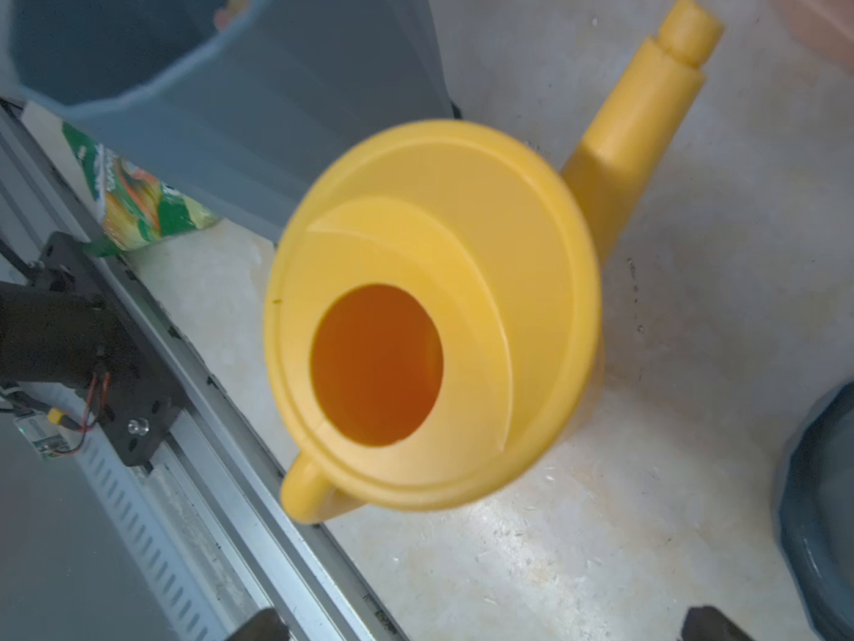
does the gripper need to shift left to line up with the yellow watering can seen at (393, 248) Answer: Yes.
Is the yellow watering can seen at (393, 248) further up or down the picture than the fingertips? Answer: Up.
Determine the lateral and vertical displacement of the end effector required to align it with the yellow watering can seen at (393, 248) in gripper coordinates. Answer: Left: 2 cm; up: 7 cm.
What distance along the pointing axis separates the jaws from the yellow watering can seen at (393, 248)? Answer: 4 cm.
